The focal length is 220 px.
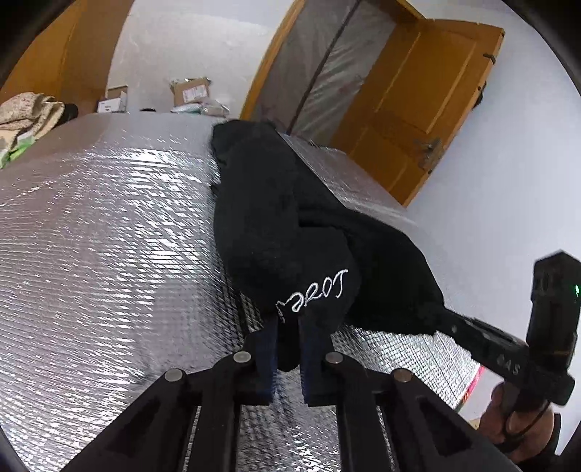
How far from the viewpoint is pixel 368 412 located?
0.047m

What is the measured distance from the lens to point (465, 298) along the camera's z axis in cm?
35.8

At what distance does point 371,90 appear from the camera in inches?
49.90

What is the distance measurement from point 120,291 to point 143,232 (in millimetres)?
67

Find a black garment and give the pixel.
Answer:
(276,225)

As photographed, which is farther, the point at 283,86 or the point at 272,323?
the point at 283,86

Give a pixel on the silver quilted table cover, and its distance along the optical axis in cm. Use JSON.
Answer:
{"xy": [109, 236], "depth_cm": 15.6}

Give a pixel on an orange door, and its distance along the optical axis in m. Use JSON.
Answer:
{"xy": [429, 105], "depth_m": 0.818}

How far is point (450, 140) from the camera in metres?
0.745

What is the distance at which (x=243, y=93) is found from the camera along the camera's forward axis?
1089 mm

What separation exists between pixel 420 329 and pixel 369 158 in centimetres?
136.9

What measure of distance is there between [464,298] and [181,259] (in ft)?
1.657

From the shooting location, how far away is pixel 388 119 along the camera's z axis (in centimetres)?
111.7

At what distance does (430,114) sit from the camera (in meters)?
0.818

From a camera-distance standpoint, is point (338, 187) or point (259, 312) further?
point (338, 187)

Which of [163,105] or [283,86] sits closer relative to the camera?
[163,105]

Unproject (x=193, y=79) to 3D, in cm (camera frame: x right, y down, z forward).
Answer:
(-54.3, -99.7, 89.1)

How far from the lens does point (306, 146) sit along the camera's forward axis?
23.48 inches

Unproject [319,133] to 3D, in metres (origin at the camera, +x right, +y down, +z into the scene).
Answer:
(0.266, -1.031, 1.687)

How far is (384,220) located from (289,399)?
0.392 meters
